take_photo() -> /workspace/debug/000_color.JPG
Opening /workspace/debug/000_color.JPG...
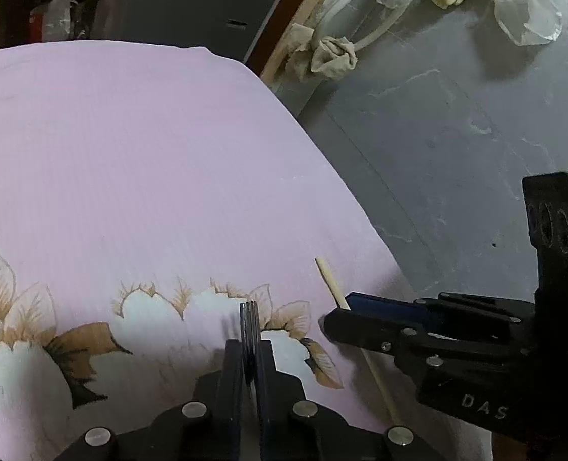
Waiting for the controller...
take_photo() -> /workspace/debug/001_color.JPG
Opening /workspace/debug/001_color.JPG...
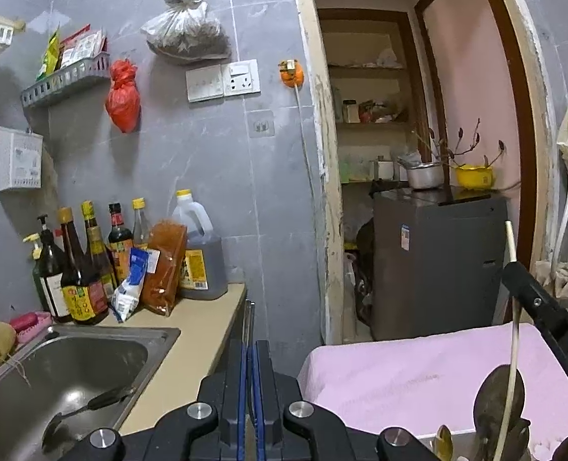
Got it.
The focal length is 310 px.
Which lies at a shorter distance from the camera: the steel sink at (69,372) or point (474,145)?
The steel sink at (69,372).
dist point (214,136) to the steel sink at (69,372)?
0.642 meters.
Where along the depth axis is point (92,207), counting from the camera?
0.707 meters.
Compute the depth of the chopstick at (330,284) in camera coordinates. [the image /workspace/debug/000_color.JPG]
0.191 meters.
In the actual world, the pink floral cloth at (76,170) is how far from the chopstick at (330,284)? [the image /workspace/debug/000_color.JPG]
0.165 meters.
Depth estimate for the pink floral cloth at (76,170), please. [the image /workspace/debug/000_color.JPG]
0.140 meters.
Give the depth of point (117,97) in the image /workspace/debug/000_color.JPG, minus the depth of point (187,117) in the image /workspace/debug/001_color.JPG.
-0.503 meters.
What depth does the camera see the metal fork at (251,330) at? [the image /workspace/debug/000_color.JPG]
0.130 meters.
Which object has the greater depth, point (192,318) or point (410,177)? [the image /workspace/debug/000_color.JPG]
Point (410,177).
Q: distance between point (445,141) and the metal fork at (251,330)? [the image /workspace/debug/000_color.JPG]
0.624 meters.
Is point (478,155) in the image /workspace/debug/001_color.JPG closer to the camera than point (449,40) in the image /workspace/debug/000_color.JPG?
No.
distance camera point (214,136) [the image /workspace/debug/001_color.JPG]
0.702 meters.
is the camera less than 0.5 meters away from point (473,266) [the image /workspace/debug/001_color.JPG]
No.
